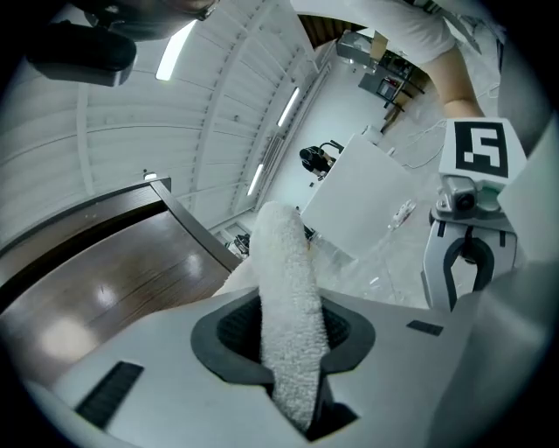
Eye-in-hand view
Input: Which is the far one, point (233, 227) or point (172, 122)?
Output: In terms of distance to the camera, between point (233, 227) and point (172, 122) the larger belongs to point (233, 227).
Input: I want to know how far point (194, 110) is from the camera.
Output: In camera coordinates, point (194, 110) has a depth of 1.60 metres.
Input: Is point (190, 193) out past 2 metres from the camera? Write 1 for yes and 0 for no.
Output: 1
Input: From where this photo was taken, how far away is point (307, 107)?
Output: Along the camera's viewing axis, point (307, 107) is 3.68 metres out.
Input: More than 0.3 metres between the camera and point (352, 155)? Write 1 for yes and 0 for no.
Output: 1
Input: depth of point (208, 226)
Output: Point (208, 226) is at a depth of 3.93 metres.
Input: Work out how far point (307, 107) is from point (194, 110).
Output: Point (307, 107) and point (194, 110) sit about 3.81 metres from each other.
